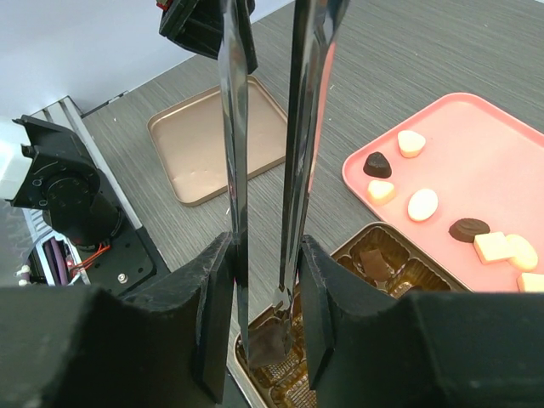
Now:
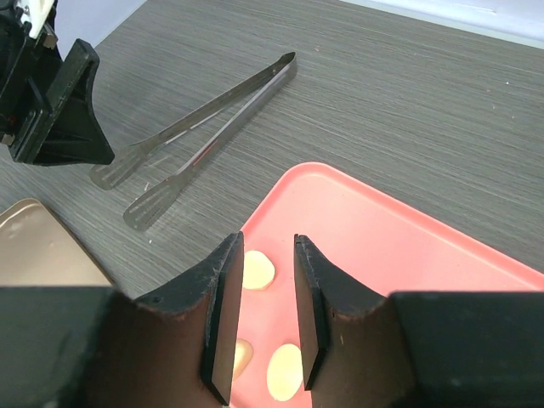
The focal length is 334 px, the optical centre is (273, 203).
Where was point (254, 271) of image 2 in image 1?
[411, 145]
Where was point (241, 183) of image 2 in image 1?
[405, 99]
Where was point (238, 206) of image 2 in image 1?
[399, 112]
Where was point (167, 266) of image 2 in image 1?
[341, 135]
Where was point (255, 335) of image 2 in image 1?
[400, 185]
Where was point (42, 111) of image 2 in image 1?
moved
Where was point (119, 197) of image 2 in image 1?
hidden
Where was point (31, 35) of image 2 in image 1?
out of view
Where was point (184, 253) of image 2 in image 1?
[354, 131]
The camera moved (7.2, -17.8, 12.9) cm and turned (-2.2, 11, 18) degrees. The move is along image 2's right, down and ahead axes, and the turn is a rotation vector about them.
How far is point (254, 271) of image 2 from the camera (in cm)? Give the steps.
In image 1: (411, 145)
Lens distortion: small
With the camera's turn undone = (411, 145) rotated by (2.2, -11, -18) degrees = (318, 107)
Parallax in y = 107 - 271 = -164 px
Pixels from centre = 107 - 203 = -96 px
Depth = (focal length * move down - pixels from centre * move ahead) / parallax = (334 * (-17.8) - (-96) * 12.9) / (-164) = (-5945.2 - (-1238.4)) / (-164) = -4706.8 / (-164) = 28.7 cm
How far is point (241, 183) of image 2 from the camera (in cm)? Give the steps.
In image 1: (405, 99)
Lens distortion: small
With the camera's turn undone = (405, 99) rotated by (2.2, -11, -18) degrees = (299, 65)
Parallax in y = 65 - 183 = -118 px
Pixels from centre = 65 - 203 = -138 px
Depth = (focal length * move down - pixels from centre * move ahead) / parallax = (334 * (-17.8) - (-138) * 12.9) / (-118) = (-5945.2 - (-1780.2)) / (-118) = -4165 / (-118) = 35.3 cm
